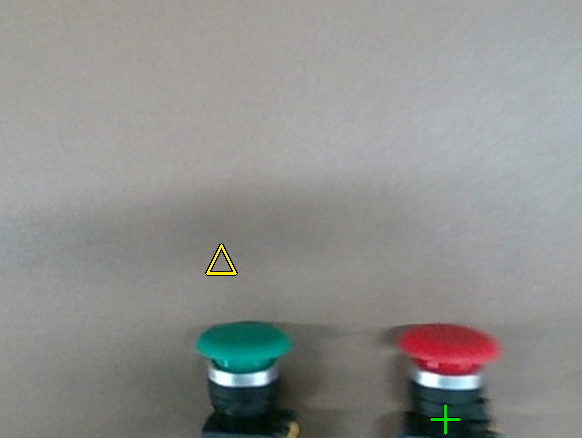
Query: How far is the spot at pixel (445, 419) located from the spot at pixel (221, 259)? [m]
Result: 0.112
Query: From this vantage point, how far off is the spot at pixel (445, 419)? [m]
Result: 0.261
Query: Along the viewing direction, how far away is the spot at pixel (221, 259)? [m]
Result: 0.295
